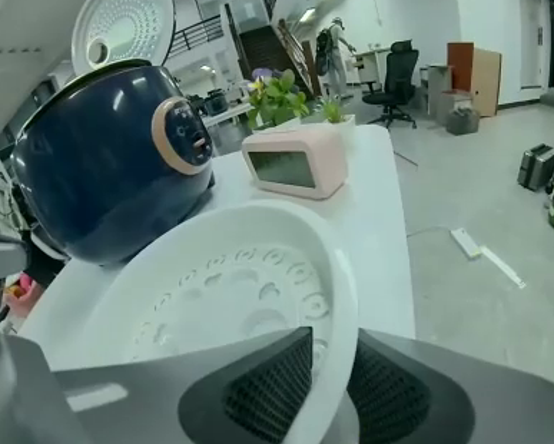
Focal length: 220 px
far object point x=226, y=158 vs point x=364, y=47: point x=364, y=47
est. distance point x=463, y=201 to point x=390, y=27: 350.9cm
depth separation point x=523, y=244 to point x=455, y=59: 103.2cm
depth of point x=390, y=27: 254.6cm
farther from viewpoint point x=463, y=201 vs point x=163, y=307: point x=463, y=201
